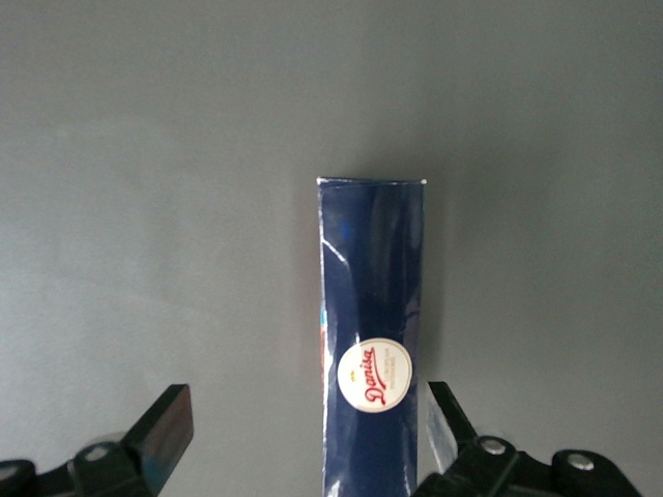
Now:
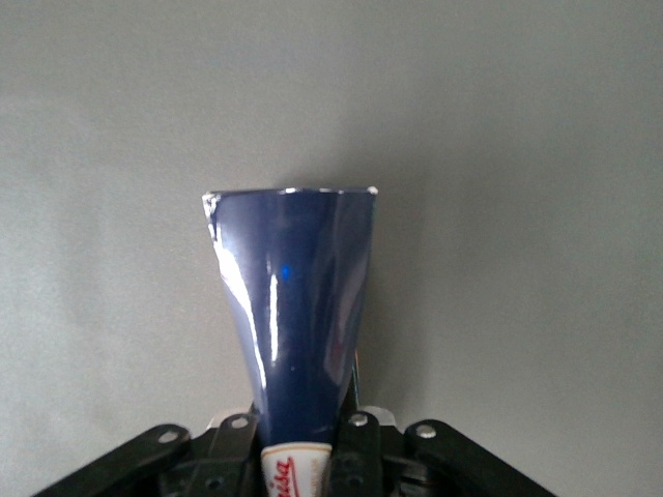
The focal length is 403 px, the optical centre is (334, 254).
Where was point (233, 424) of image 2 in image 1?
on the gripper
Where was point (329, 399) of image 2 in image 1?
moved
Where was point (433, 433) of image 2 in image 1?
on the gripper
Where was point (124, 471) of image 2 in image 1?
on the gripper
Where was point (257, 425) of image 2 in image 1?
on the gripper
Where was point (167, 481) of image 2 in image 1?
on the gripper
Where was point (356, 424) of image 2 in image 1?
on the gripper
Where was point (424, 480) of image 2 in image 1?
on the gripper
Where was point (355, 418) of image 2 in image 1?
on the gripper
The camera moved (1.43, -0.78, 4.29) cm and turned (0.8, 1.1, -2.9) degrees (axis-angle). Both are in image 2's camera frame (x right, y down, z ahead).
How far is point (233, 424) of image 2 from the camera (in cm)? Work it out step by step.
Match in image 1: it moves with the camera, so can't triangulate
Estimated depth ~ 11.6 cm
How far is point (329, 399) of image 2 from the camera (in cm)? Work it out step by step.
Match in image 1: it moved, so can't triangulate
Estimated depth ~ 10.7 cm
